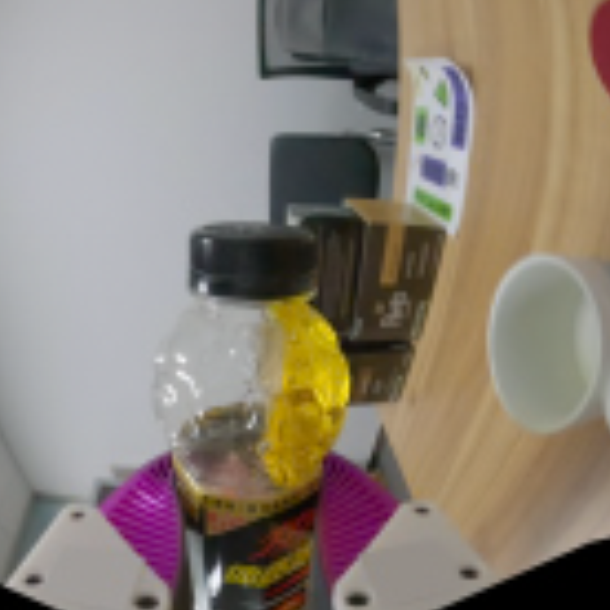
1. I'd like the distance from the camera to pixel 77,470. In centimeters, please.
210.5 cm
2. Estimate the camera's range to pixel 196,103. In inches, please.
53.4 in
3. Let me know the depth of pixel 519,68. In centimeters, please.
23.9 cm
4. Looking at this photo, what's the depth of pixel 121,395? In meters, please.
1.890 m
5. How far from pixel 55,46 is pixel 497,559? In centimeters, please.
198.7 cm
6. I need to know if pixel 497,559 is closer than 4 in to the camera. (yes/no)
no
